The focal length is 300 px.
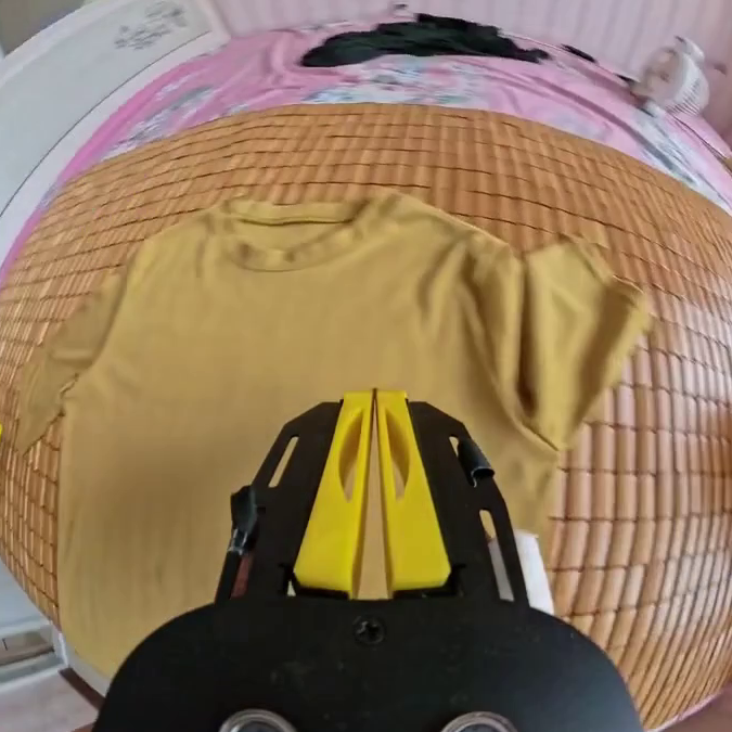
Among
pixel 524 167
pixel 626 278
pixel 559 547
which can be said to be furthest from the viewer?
pixel 524 167

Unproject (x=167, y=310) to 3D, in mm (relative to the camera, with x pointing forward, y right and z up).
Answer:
(291, -217, 64)

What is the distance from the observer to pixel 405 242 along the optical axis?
0.293 metres

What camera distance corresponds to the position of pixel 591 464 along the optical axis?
0.199 meters

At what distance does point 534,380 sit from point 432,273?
133mm

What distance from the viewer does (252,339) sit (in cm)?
26.6

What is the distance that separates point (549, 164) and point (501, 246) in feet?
0.688

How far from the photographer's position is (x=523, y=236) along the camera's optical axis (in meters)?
0.286

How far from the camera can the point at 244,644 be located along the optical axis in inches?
1.43

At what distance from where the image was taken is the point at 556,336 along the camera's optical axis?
0.243 metres

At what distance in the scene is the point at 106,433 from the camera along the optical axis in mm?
246

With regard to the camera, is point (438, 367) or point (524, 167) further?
point (524, 167)

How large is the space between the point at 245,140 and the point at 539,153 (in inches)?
18.21

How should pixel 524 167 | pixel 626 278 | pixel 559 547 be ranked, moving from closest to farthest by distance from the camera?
pixel 559 547, pixel 626 278, pixel 524 167

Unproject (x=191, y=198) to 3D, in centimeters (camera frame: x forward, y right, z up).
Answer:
(36.6, -25.2, 24.6)

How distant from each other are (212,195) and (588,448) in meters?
0.525

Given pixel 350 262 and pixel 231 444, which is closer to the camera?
pixel 231 444

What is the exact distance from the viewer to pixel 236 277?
0.971ft

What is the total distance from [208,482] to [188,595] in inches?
4.19

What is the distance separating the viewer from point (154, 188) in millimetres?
404

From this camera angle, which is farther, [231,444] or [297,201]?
[297,201]

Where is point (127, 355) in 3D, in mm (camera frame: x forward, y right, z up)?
(278, -264, 17)

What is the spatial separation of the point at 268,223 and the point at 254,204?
0.164ft
